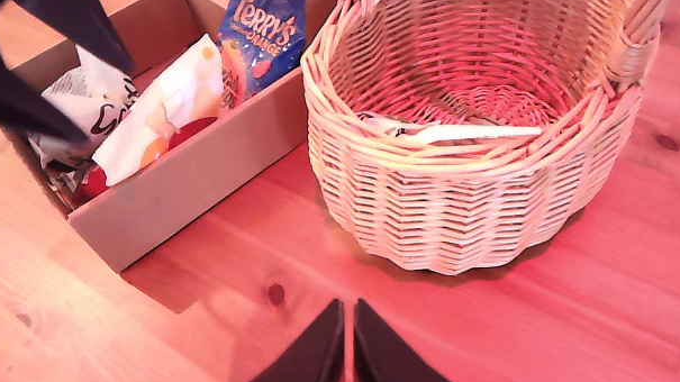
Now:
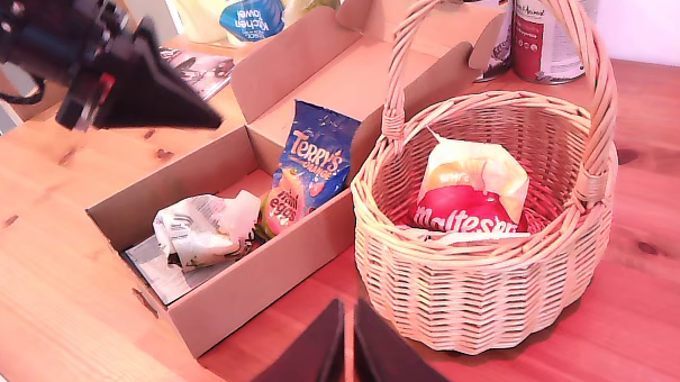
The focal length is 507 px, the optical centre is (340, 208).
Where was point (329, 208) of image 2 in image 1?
[277, 91]
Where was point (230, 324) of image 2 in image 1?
[160, 233]
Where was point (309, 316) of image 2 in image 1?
[257, 224]
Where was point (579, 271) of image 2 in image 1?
[593, 174]
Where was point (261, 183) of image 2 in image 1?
hidden
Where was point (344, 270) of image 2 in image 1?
[300, 167]
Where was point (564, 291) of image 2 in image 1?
[573, 200]
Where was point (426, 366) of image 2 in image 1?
on the gripper
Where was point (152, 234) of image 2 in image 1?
hidden
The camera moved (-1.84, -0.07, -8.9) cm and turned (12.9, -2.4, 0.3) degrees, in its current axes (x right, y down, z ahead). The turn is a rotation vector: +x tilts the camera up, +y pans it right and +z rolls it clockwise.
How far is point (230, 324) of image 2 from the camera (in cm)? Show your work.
Same point in image 1: (160, 233)
Lens distortion: small
Without the rotation = (160, 233) rotated by (-12.9, 2.4, -0.3) degrees = (178, 350)
Shift in x = 178 - 230 = -52 px
Pixels from centre = 178 - 340 = -162 px
Depth = (focal length × move right - pixels from centre × move ahead) / shift = (507 × (-1.84) - (-162) × (-8.9)) / (-52) = (-932.88 - 1441.8) / (-52) = -2374.68 / (-52) = 45.7 cm
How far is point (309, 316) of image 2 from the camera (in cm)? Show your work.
Same point in image 1: (257, 224)
Lens distortion: small
Without the rotation = (257, 224) rotated by (-12.9, 2.4, -0.3) degrees = (277, 341)
Shift in x = 277 - 309 = -32 px
Pixels from centre = 277 - 340 = -63 px
Depth = (focal length × move right - pixels from centre × move ahead) / shift = (507 × (-1.84) - (-63) × (-8.9)) / (-32) = (-932.88 - 560.7) / (-32) = -1493.58 / (-32) = 46.7 cm
